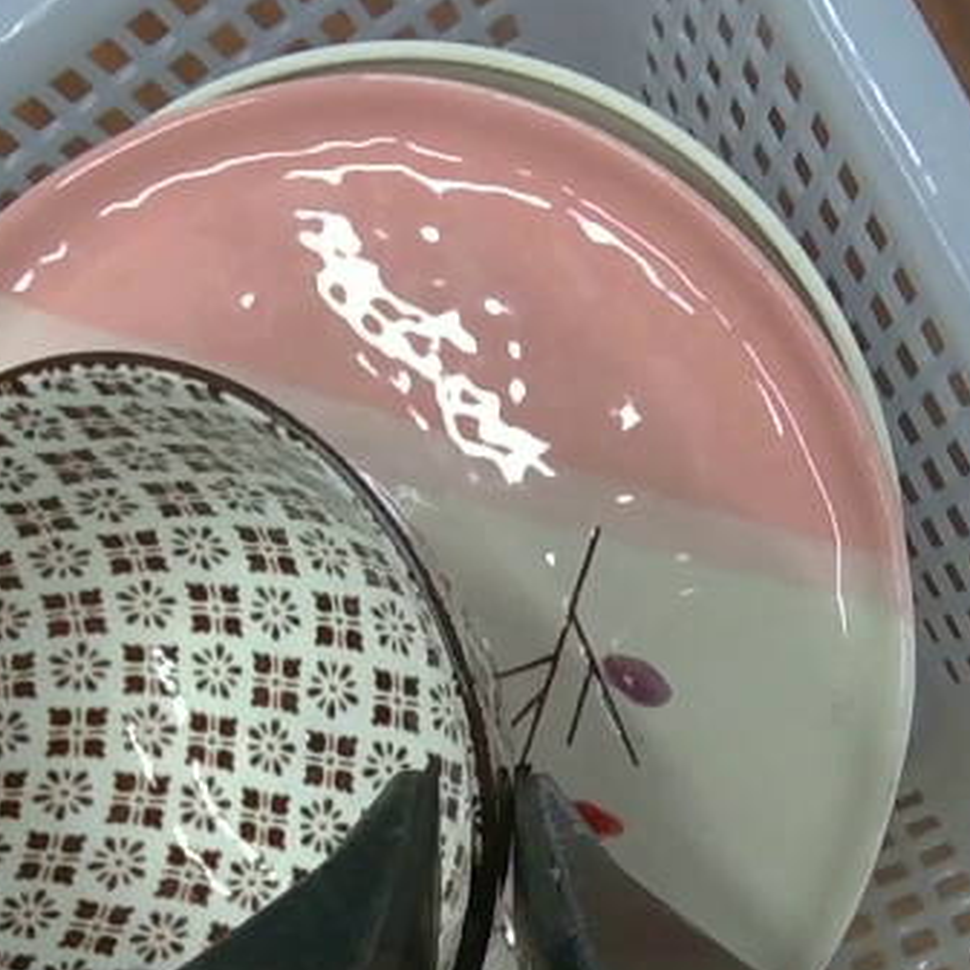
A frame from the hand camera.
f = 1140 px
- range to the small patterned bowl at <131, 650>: 0.190 m.
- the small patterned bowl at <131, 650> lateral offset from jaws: 0.058 m left.
